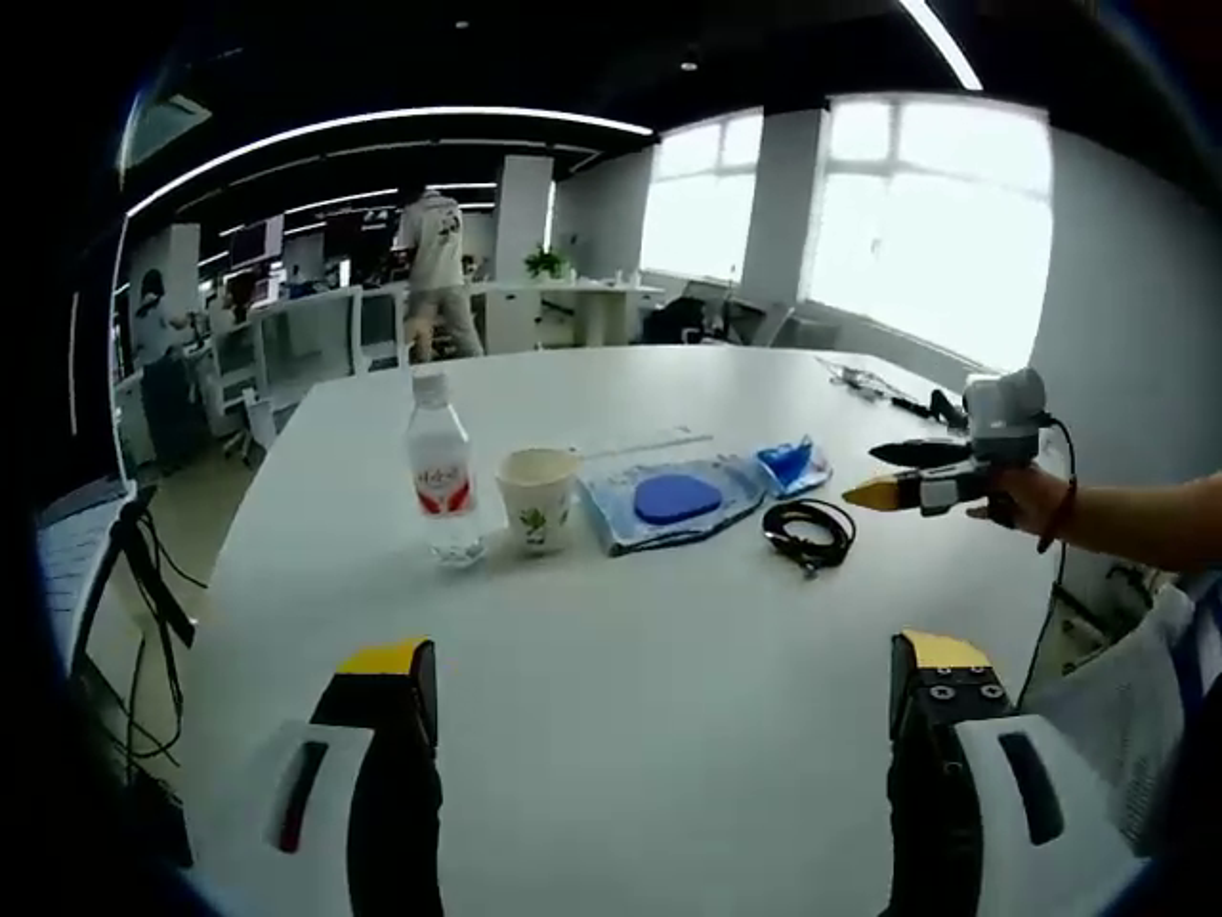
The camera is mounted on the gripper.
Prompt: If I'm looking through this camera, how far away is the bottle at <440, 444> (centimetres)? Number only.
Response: 27.7

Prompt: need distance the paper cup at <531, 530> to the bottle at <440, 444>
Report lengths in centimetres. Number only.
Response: 11.4

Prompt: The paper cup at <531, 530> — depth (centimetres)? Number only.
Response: 34.7

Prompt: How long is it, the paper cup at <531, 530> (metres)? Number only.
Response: 0.097

